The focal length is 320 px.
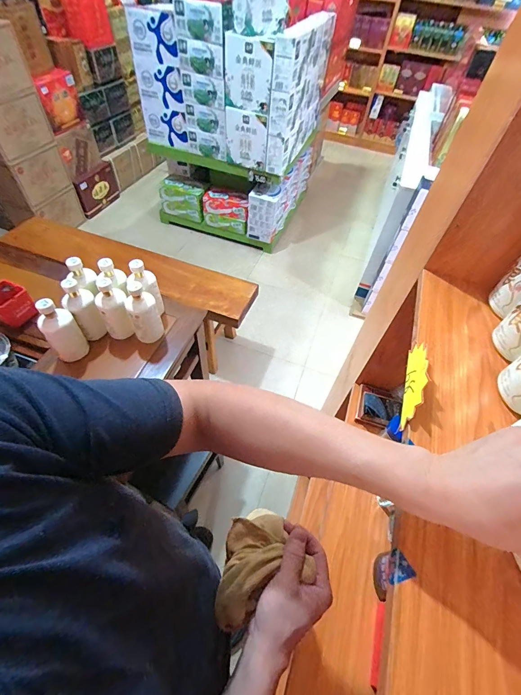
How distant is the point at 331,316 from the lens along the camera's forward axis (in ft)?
7.177

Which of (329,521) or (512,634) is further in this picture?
(329,521)

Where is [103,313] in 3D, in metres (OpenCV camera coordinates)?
(-0.440, -0.095, 0.891)

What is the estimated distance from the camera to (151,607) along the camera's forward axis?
0.269m

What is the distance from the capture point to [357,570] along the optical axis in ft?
1.914

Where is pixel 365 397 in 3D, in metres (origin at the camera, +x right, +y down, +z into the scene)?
(0.252, 0.119, 0.761)

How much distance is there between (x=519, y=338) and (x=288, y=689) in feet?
2.010

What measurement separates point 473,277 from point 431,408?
26.3 centimetres

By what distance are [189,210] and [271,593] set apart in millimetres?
2748

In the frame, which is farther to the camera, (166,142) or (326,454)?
(166,142)

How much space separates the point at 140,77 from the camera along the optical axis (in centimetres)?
217.4

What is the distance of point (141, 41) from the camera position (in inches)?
77.06

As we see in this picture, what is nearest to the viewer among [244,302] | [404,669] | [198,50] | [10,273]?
[404,669]

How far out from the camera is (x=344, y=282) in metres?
2.446

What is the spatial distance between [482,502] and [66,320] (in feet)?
3.028

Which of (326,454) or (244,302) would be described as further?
(244,302)

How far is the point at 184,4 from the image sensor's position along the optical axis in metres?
1.684

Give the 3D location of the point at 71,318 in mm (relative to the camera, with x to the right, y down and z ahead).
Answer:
(-501, -77, 843)

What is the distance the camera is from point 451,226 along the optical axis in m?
0.471

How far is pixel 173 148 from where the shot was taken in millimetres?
2388

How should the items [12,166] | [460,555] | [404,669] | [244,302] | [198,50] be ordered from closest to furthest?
[404,669] → [460,555] → [244,302] → [198,50] → [12,166]

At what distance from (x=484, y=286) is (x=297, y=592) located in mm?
497

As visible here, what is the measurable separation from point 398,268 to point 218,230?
2.110m
